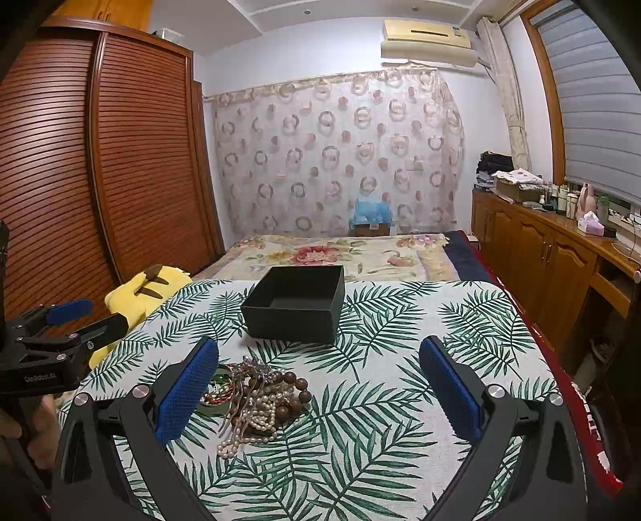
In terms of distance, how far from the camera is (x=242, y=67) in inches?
67.47

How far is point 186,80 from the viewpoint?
98.5 centimetres

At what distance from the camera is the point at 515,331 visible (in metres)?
0.270

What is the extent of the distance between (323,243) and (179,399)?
1443 mm

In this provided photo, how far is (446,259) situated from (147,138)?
5.274ft

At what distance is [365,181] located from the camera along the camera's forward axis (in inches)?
81.29

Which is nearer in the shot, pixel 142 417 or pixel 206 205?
pixel 142 417

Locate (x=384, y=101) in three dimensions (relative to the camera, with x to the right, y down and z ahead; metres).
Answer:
(0.560, -1.455, 1.710)

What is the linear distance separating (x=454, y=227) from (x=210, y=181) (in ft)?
7.676

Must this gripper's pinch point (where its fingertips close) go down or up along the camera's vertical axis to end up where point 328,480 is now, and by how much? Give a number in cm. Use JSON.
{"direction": "down", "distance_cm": 14.4}

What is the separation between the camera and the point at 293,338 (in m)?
0.331

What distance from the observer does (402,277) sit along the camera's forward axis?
1.029 m

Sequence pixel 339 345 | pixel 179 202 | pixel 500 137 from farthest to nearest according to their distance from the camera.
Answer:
pixel 500 137 > pixel 179 202 > pixel 339 345

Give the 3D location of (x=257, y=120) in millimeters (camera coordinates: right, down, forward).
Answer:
(-575, -1389, 1928)

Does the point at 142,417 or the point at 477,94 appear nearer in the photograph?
the point at 142,417

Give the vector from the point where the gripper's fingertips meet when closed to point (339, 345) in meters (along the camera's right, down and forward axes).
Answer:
(0.025, 0.064, 0.189)

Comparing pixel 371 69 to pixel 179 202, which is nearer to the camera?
pixel 179 202

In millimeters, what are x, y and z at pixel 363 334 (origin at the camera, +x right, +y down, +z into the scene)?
(60, 89, 331)

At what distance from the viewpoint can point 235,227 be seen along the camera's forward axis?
95.58 inches

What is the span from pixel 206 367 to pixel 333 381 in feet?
0.659

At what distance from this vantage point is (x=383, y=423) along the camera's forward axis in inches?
8.01

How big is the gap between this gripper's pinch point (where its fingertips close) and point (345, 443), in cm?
14.1

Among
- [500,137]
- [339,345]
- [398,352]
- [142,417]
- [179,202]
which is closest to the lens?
[142,417]

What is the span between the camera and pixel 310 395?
0.233 m

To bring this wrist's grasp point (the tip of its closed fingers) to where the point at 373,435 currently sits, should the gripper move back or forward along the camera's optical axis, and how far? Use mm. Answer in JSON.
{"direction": "forward", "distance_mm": 64}

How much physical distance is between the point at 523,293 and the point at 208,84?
3241 millimetres

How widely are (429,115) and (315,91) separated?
39.92 inches
